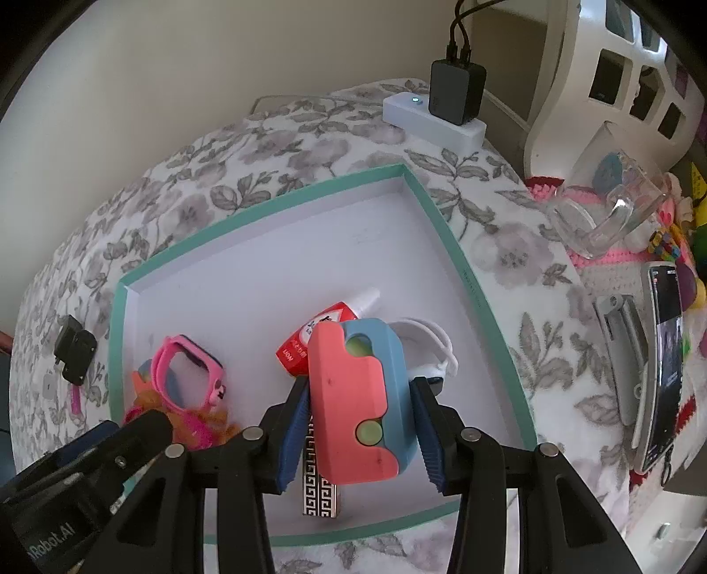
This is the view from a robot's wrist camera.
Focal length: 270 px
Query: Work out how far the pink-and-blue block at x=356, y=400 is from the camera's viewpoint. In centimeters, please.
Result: 10.0 cm
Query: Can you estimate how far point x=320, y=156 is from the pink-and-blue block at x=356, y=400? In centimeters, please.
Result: 24.3 cm
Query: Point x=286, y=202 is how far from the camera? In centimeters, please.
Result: 19.1 cm
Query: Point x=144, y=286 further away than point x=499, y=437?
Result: Yes
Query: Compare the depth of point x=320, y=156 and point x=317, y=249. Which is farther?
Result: Point x=320, y=156
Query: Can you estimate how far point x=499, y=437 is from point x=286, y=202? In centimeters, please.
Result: 21.9 cm
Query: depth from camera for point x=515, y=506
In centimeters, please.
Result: 11.9 cm
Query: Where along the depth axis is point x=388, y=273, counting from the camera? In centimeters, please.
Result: 18.4 cm
